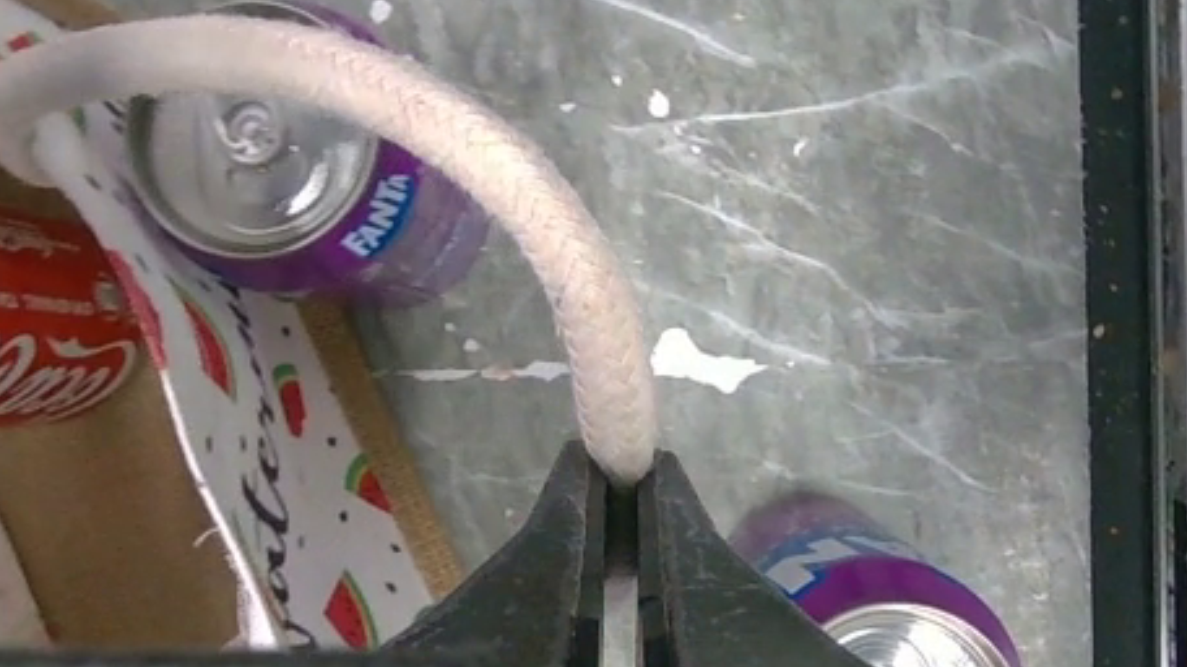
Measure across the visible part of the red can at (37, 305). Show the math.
Physical size ≈ 6.0 cm
Edge pixels: (32, 421), (41, 218)
Apparent size = sqrt((41 - 32)^2 + (421 - 218)^2) = 203 px
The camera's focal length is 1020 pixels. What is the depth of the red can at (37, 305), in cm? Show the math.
Distance from the camera = focal length * physical size / apparent size = 1020 * 6.0 / 203 = 30.1 cm
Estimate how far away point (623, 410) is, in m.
0.128
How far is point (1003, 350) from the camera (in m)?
0.320
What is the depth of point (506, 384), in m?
0.323
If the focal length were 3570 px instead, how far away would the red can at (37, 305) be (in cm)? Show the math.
Distance from the camera = focal length * physical size / apparent size = 3570 * 6.0 / 203 = 105.5 cm
